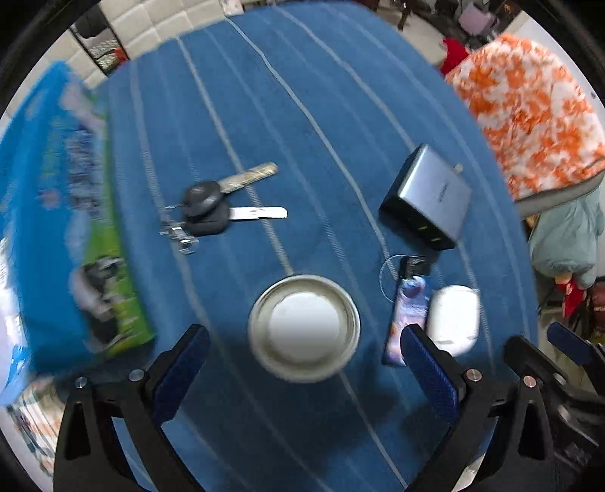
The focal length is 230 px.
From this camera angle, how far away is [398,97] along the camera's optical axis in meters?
0.184

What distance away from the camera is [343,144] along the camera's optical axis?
176mm

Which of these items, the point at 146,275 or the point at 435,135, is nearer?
the point at 146,275

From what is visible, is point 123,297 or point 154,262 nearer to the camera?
point 123,297

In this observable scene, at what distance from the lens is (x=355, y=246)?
0.172 meters

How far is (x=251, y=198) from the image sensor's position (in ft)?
0.556

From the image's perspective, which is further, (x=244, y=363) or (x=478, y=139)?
(x=478, y=139)

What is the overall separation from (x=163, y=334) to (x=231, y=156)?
15.8 centimetres

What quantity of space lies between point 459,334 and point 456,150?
7.07 inches

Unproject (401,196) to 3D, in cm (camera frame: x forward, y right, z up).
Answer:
(14.8, 6.8, 4.2)

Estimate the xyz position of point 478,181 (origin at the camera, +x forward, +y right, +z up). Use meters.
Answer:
(0.184, 0.183, 0.080)

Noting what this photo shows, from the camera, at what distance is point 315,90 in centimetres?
17.8

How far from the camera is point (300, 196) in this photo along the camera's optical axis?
17.2 centimetres

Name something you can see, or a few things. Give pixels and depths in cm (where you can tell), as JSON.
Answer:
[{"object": "grey charger", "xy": [427, 197], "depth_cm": 14.8}, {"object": "white case", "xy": [454, 318]}, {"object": "lighter", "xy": [408, 303], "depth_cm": 16.2}, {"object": "tin", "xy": [304, 327], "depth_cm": 15.3}, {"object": "blue striped cloth", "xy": [303, 114], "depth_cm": 17.6}, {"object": "keys", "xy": [210, 206], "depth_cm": 15.0}]

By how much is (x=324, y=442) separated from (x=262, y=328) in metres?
0.129

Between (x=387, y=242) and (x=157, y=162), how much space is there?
8.30 inches

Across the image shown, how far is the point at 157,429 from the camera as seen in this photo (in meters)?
0.042

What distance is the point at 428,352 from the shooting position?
8.1cm
